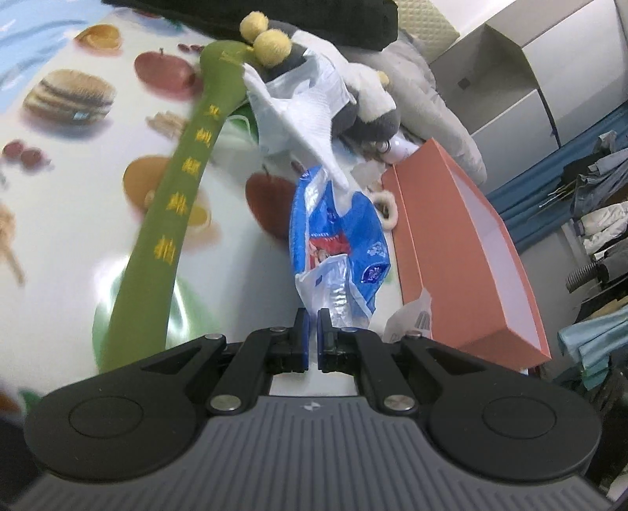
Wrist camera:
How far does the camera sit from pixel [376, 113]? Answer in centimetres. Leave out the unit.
42.8

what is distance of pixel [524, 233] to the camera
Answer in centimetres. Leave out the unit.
194.4

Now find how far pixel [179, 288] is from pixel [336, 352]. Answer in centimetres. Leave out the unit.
13.3

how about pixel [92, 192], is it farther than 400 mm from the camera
No.

